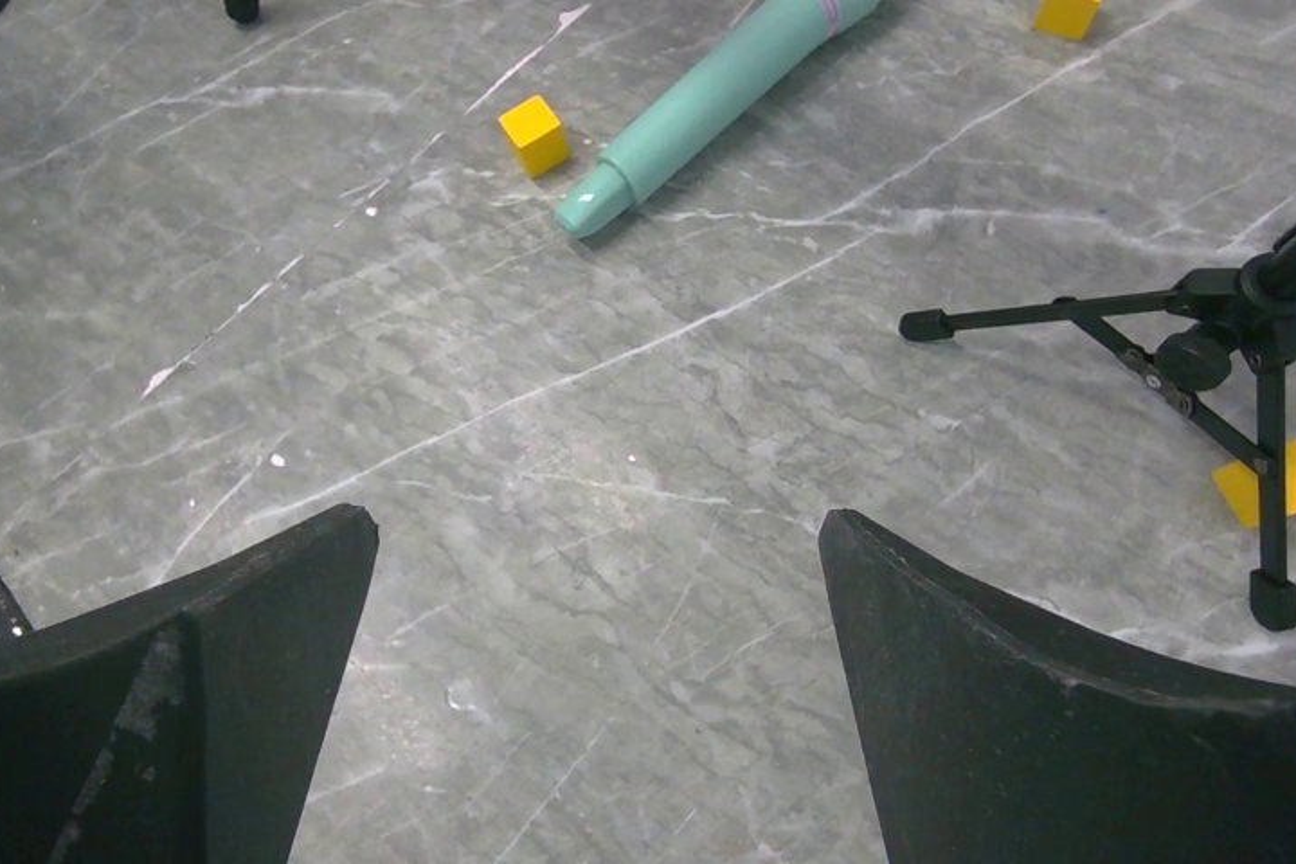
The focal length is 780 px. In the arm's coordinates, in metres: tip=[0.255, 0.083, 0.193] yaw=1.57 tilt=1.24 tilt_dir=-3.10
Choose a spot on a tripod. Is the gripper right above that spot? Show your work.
Tripod: pixel (1244, 305)
Where the gripper would land: (669, 634)
Gap right in the image ≈ 0.199 m
Gap up in the image ≈ 0.094 m
Image right, in the arm's axes = (cos(yaw), sin(yaw)) = (cos(1.57), sin(1.57)) = (0.001, 1.000)
Image up, in the arm's axes = (-sin(yaw), cos(yaw)) = (-1.000, 0.001)
Move = gap right × image right + gap up × image up = 0.199 × (0.001, 1.000) + 0.094 × (-1.000, 0.001) = (-0.094, 0.199) m
New position = tip + move = (0.255, 0.083) + (-0.094, 0.199) = (0.161, 0.282) m
Distance to move = √((-0.094)² + 0.199²) = 0.220 m
Lined up (within 0.02 m)? 0.220 ≥ 0.02, so no
